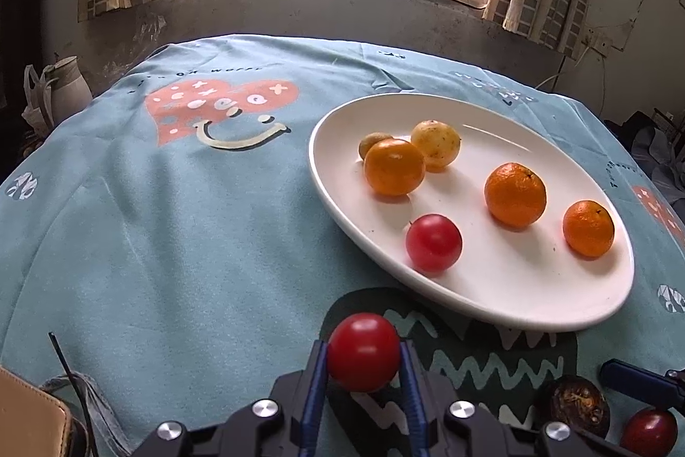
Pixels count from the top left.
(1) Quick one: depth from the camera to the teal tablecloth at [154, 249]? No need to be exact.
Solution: 150 mm
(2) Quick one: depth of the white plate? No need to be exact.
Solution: 171 mm
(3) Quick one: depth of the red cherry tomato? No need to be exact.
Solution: 110 mm
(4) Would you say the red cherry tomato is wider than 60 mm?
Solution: no
